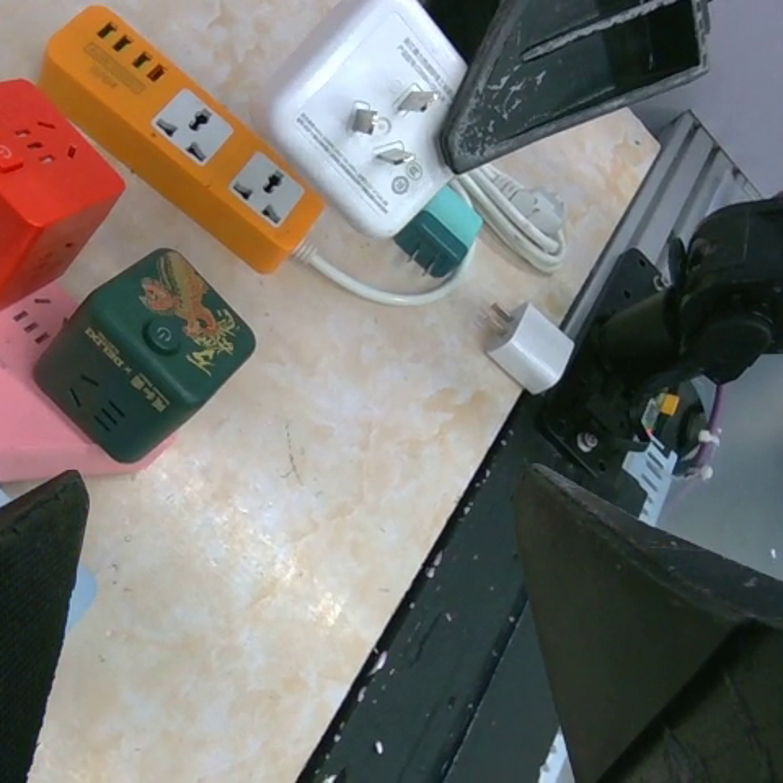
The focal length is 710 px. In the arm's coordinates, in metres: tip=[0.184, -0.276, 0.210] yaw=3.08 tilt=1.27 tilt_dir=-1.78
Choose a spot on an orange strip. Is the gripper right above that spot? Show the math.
Orange strip: at (180, 131)
Spot straight below the gripper: (114, 577)
Error right in the image ≈ 0.004 m
Error up in the image ≈ 0.220 m
Image right, in the arm's axes = (cos(yaw), sin(yaw)) = (cos(3.08), sin(3.08)) = (-0.998, 0.062)
Image up, in the arm's axes = (-sin(yaw), cos(yaw)) = (-0.062, -0.998)
Move = error right × image right + error up × image up = 0.004 × (-0.998, 0.062) + 0.220 × (-0.062, -0.998) = (-0.018, -0.219) m
Target = tip + move = (0.184, -0.276) + (-0.018, -0.219) = (0.166, -0.495) m
Distance to move = √((-0.018)² + (-0.219)²) = 0.220 m
Lined up (within 0.02 m)? 0.220 ≥ 0.02, so no
